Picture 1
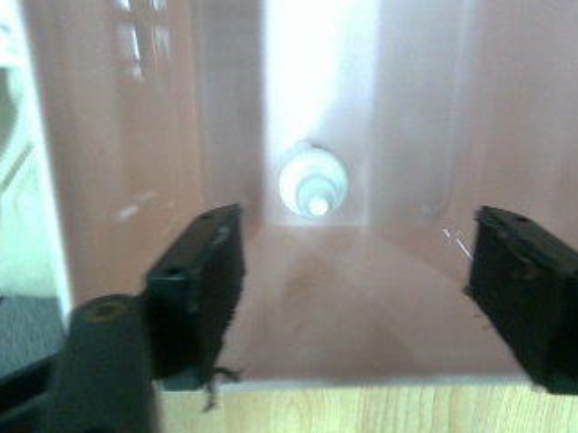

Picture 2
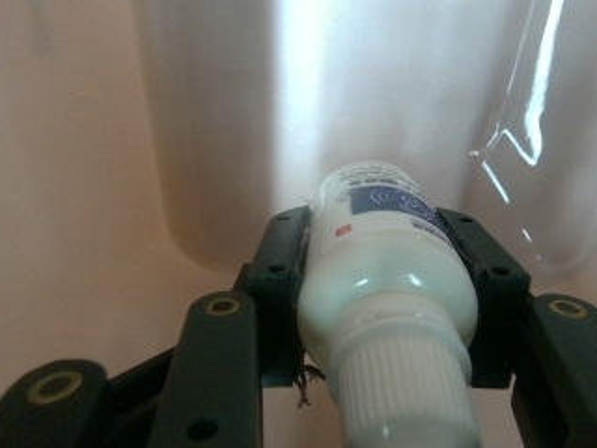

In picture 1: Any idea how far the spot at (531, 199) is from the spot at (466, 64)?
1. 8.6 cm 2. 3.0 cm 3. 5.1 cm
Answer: 1
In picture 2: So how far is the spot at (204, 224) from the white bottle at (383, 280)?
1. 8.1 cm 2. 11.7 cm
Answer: 1
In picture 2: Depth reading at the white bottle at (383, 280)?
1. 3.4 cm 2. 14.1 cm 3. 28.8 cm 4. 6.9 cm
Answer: 4
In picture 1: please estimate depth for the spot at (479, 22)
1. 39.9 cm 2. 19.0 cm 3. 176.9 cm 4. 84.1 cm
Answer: 2
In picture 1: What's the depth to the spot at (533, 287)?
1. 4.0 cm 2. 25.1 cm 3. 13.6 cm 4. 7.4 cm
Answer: 4
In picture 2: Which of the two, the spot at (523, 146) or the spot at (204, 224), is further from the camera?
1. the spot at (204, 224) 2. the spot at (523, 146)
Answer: 1
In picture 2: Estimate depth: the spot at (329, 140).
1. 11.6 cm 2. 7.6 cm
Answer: 1
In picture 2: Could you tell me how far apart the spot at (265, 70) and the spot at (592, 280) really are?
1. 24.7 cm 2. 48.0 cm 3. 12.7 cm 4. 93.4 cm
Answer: 3
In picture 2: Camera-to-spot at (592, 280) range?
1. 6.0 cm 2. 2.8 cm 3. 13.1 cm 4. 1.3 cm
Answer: 3
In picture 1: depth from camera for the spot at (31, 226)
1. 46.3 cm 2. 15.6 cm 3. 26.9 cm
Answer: 3
